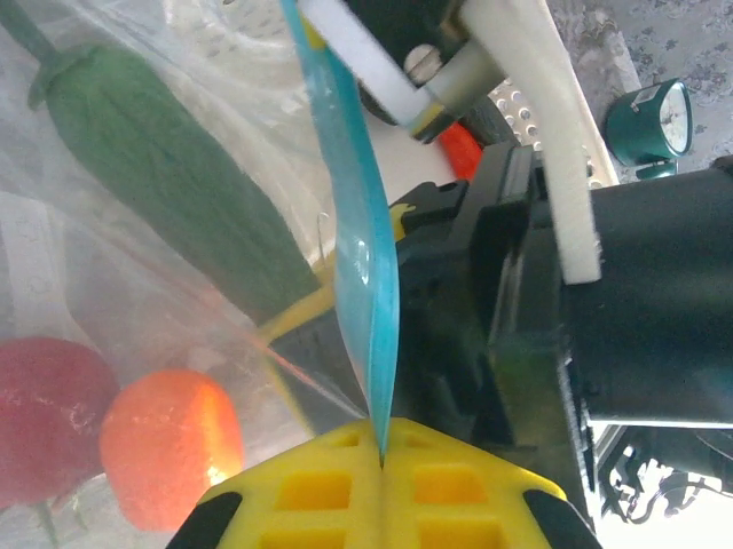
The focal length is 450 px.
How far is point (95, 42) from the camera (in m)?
0.234
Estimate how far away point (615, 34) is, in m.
0.517
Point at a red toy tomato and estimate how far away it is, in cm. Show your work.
Position in the image: (60, 388)
Opposite edges: (59, 340), (59, 494)
Apparent size = 494 - 340 = 154 px
Physical size ≈ 7.1 cm
Distance from the camera = focal length * physical size / apparent size = 450 * 7.1 / 154 = 20.7 cm
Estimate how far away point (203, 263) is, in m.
0.259
